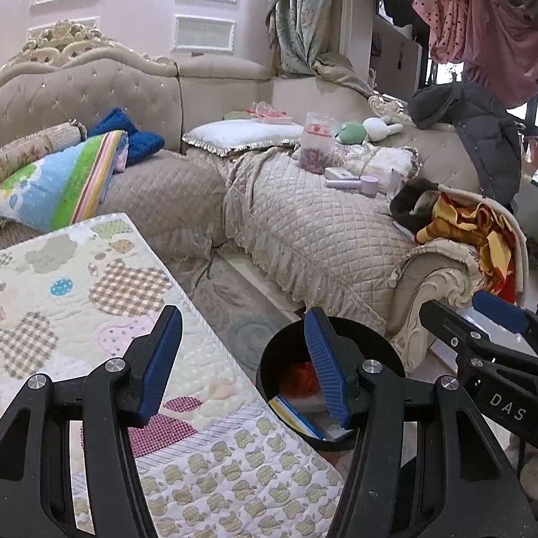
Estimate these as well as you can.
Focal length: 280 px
If the patterned quilted cover at (67,298) were pushed sideways toward the image's nearest edge, would it go right or left?
Left.
Suppose the photo fades out column by column, beginning on the left. Is the patterned quilted cover at (67,298) gone before the middle of the picture?
Yes.
